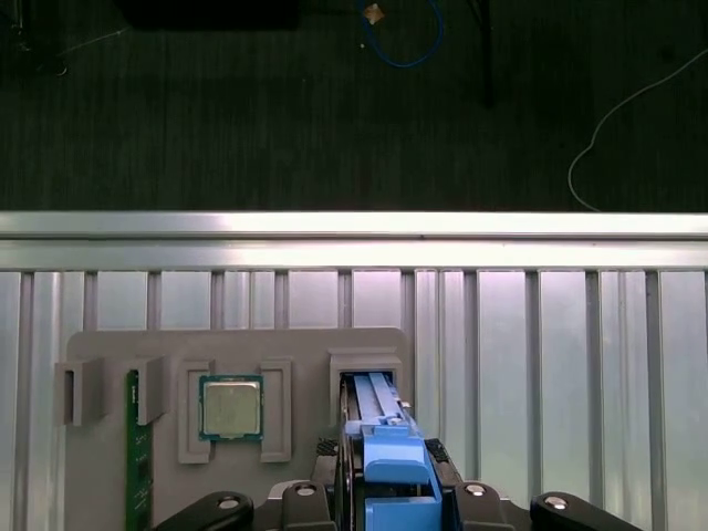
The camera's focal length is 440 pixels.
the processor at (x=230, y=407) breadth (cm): 3.6
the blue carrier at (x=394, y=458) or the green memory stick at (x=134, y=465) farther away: green memory stick
